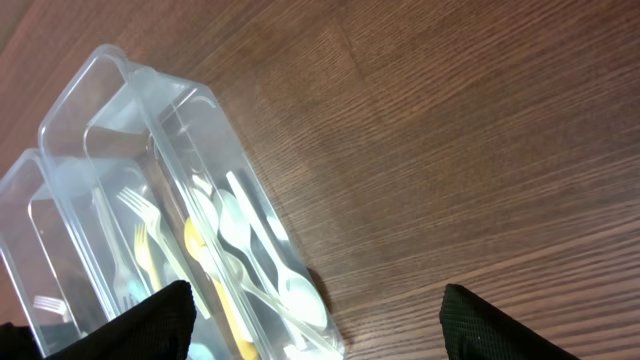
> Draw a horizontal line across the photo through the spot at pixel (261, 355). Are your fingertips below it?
No.
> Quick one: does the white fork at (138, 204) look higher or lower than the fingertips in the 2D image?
In the 2D image, the white fork at (138, 204) appears higher than the fingertips.
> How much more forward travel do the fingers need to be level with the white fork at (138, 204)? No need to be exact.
Around 25 cm to go.
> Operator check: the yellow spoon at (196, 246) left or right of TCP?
Pretty sure it's left.
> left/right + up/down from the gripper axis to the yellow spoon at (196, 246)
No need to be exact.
Move 13 cm to the left and 13 cm down.
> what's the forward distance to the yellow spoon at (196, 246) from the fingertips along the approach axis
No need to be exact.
About 20 cm.
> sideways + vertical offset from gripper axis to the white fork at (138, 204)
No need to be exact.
To line the gripper up with the white fork at (138, 204) in its own frame, it should move 21 cm to the left and 11 cm down.
